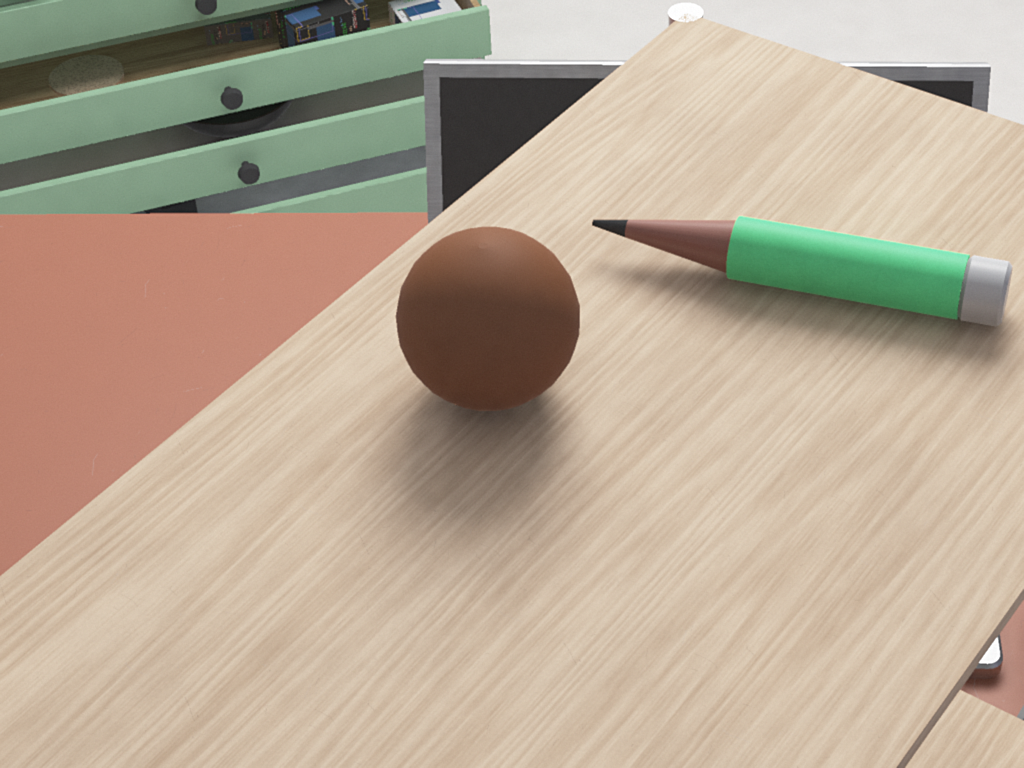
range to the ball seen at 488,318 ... 16.9 inches
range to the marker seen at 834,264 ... 18.7 inches
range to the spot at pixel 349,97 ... 101.1 inches
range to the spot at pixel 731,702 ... 15.4 inches
